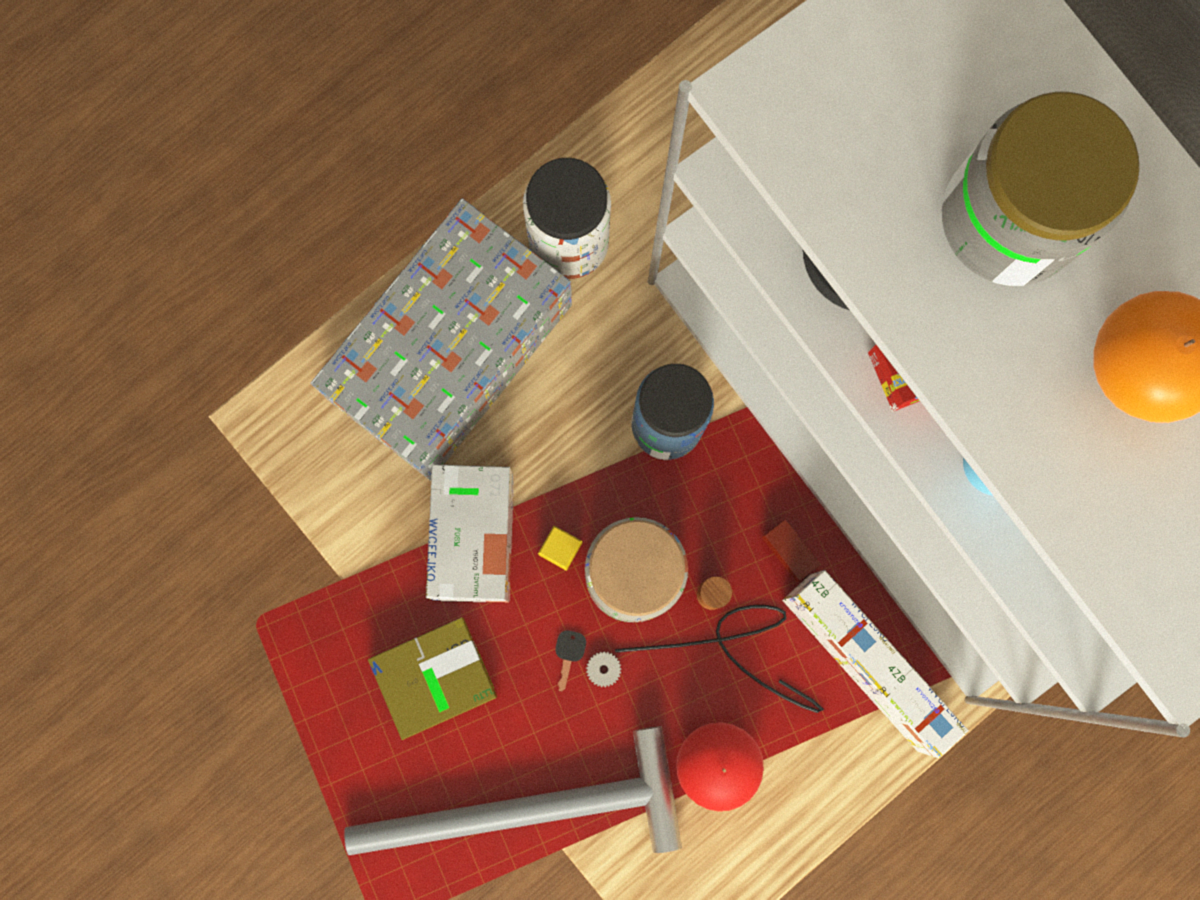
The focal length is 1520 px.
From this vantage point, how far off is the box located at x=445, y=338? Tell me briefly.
That's 4.5 feet.
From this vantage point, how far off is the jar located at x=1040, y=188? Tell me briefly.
That's 2.7 feet.
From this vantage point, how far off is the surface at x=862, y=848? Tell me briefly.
That's 7.2 feet.
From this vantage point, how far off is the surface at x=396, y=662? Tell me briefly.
That's 4.6 feet.
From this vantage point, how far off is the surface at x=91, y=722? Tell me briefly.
That's 7.2 feet.
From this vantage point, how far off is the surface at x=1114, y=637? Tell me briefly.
That's 3.0 feet.
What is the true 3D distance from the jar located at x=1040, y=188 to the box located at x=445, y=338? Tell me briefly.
~2.1 feet
